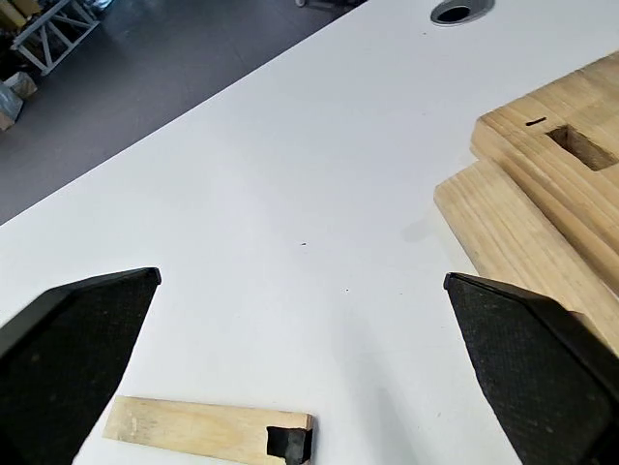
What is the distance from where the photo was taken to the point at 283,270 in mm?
212

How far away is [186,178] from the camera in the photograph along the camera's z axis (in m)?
0.32

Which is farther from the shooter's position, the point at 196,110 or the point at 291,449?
the point at 196,110

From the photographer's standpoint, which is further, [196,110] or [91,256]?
[196,110]

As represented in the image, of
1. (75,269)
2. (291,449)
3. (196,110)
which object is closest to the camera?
(291,449)

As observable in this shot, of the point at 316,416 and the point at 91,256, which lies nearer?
the point at 316,416

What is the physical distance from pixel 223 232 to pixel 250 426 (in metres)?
0.16

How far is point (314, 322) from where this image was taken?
18.3 centimetres

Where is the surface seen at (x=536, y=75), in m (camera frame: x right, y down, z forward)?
(0.173, -0.136, 0.223)

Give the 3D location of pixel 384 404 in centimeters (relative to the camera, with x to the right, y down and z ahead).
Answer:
(3.8, 7.5, 14.7)

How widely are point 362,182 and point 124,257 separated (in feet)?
0.78

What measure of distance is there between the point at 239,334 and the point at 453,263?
14.2 centimetres

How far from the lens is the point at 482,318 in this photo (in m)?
0.08

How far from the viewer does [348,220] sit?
21.5 centimetres

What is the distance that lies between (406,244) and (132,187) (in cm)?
33.1

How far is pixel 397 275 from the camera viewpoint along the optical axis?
179 millimetres

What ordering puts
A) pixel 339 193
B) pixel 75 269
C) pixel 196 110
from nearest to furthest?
pixel 339 193, pixel 75 269, pixel 196 110

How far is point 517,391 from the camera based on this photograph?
2.53 inches

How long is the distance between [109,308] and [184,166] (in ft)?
1.00

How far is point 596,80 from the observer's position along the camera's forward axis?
17.0 cm

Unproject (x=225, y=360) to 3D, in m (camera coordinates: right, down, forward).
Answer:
(-0.054, 0.069, 0.191)

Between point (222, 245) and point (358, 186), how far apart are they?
0.401ft

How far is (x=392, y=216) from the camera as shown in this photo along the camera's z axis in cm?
20.3
